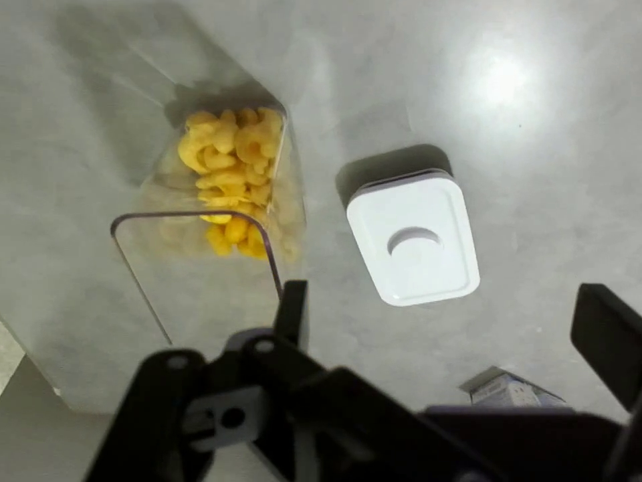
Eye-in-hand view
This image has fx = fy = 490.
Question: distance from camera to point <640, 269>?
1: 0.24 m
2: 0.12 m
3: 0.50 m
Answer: 3

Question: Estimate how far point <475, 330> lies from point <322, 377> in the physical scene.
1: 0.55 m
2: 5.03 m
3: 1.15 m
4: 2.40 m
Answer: 1

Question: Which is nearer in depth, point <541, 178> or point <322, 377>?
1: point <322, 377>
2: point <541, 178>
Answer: 1

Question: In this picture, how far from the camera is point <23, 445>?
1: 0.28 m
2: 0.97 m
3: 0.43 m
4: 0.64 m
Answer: 2

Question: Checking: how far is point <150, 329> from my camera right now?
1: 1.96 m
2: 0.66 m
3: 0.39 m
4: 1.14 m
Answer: 2

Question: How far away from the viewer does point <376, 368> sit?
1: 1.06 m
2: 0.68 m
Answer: 2

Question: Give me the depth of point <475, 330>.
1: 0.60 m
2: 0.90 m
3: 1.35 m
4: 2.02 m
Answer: 1

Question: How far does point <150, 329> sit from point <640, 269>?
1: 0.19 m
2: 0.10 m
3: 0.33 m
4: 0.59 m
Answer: 4

